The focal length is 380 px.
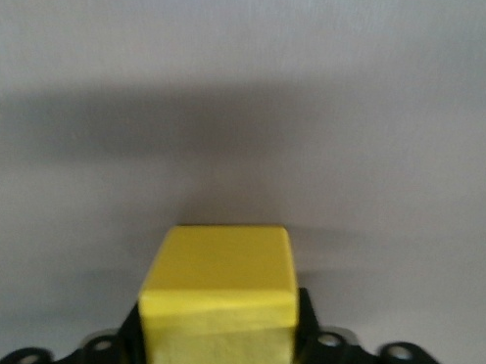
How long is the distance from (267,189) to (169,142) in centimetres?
4.5

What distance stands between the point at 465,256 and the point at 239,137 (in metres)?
0.115

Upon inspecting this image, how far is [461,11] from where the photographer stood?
5.38 inches

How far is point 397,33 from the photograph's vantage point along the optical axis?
140 mm

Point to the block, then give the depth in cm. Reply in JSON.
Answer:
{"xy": [220, 304], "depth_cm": 12.0}

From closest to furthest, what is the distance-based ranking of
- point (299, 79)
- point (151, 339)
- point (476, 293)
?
1. point (151, 339)
2. point (299, 79)
3. point (476, 293)

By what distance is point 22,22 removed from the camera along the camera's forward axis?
143mm

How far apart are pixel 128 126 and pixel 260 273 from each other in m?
0.079

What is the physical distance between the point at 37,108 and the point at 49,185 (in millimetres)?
33

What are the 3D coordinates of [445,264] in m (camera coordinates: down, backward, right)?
(0.038, -0.171, 0.092)

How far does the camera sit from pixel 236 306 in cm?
12.0

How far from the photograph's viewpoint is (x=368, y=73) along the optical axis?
14.5 centimetres

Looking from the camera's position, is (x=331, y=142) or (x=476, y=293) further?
(x=476, y=293)

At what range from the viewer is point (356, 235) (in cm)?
16.7

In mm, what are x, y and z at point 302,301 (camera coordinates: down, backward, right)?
(45, -145, 22)

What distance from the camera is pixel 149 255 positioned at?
17.3 centimetres

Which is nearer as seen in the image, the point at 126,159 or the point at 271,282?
the point at 271,282

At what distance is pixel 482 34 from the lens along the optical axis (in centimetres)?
13.9
